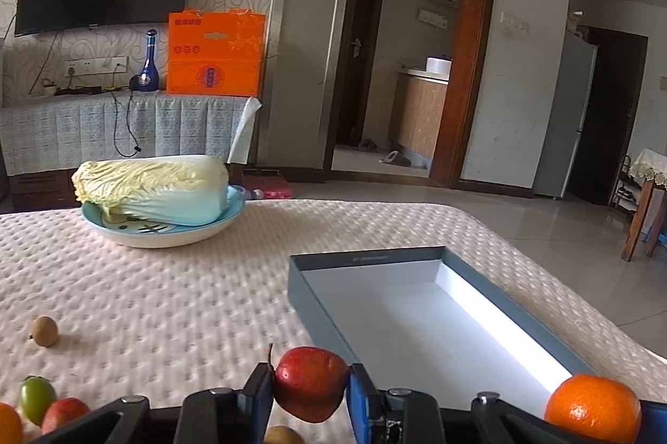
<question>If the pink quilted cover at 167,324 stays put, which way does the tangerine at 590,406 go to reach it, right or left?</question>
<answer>left</answer>
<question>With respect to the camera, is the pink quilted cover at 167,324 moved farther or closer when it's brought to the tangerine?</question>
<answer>closer</answer>
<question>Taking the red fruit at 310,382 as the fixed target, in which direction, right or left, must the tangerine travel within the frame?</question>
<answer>left</answer>
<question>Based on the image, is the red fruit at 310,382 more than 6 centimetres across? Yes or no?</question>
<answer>no</answer>
